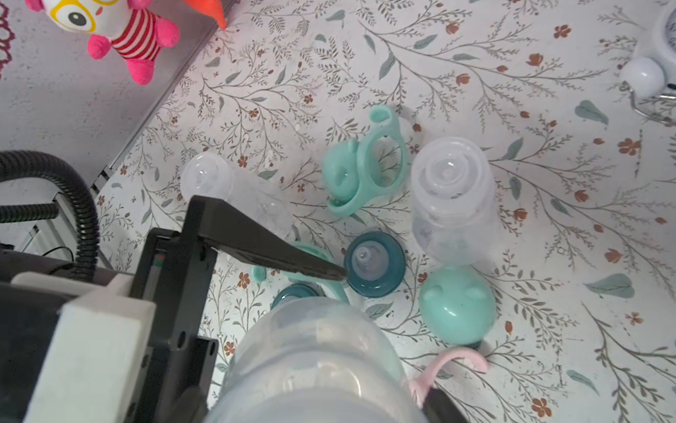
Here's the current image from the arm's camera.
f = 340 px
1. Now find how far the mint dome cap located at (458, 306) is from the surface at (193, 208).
About 23.3 centimeters.
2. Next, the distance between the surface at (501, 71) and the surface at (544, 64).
About 4.2 centimeters.
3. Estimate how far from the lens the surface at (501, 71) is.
About 41.1 centimeters.
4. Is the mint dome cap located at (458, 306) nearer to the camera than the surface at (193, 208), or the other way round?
The surface at (193, 208).
